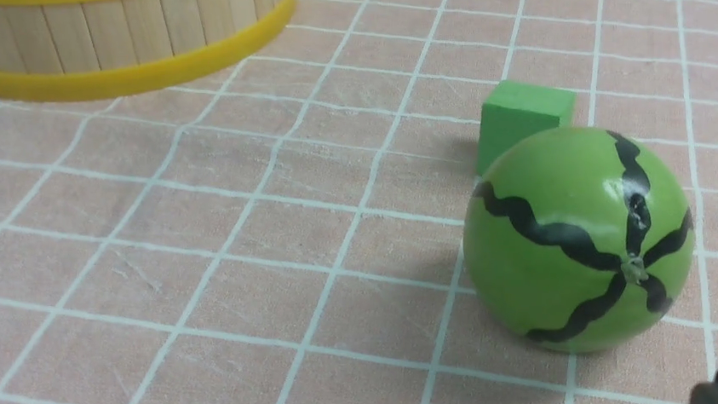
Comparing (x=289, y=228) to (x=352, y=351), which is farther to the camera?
(x=289, y=228)

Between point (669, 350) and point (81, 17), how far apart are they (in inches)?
12.44

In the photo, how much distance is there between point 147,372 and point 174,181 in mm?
112

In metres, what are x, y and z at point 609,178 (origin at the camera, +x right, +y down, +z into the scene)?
(0.075, -0.007, 0.229)

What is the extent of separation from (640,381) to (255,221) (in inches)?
6.77

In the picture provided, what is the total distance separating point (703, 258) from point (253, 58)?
26.9 centimetres

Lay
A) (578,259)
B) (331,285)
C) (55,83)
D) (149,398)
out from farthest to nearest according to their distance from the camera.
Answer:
(55,83)
(331,285)
(149,398)
(578,259)

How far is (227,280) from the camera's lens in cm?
31.2

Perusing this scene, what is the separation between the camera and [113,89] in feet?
1.393

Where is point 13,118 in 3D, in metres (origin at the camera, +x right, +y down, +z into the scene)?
(-0.177, -0.042, 0.416)

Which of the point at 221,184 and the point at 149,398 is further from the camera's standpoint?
the point at 221,184

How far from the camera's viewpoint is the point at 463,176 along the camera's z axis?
0.354 m

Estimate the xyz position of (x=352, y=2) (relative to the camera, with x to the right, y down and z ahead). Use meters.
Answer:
(-0.004, -0.127, 0.501)

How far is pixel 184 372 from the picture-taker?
0.278 metres

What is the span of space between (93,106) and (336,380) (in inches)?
9.05

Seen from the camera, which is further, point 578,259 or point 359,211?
point 359,211

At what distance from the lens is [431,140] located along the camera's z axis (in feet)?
1.243

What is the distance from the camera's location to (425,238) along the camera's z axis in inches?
12.73

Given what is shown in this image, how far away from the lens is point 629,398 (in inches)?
9.97

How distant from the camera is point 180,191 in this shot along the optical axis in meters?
0.359

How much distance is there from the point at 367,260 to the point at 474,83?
0.479ft

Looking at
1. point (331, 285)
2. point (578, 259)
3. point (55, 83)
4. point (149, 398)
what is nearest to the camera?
point (578, 259)

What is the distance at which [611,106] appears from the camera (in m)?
0.392
